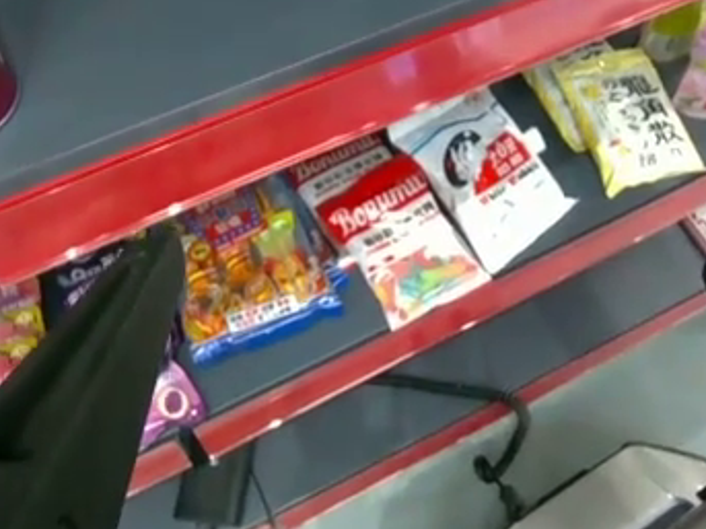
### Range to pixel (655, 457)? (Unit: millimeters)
923 millimeters.

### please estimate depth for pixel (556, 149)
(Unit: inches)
31.8 inches.

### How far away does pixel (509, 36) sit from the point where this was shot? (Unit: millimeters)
372 millimeters.

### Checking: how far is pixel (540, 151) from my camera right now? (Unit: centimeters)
80.8 centimeters.

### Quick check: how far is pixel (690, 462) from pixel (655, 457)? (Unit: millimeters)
51 millimeters.

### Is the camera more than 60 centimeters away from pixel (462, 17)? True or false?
False.

